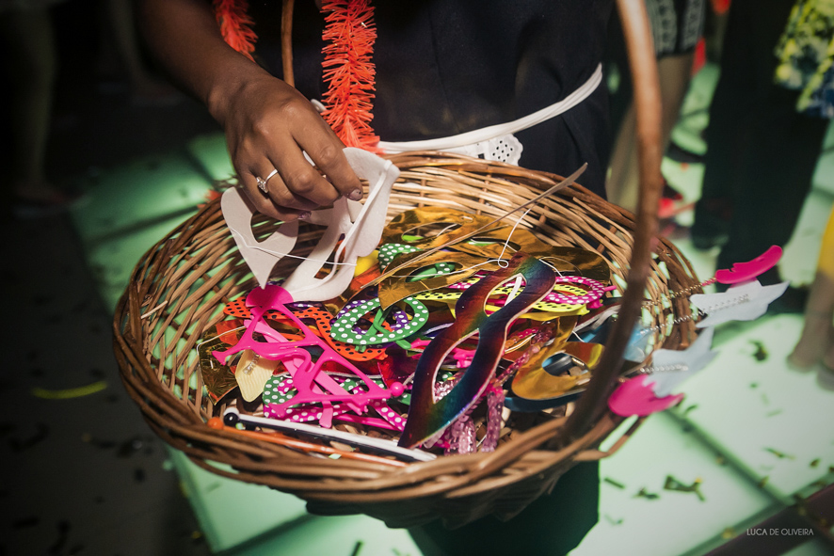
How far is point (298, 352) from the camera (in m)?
0.551
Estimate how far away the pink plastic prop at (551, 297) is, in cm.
55.1
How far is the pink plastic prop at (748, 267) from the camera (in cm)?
48.0
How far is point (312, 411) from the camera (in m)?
0.521
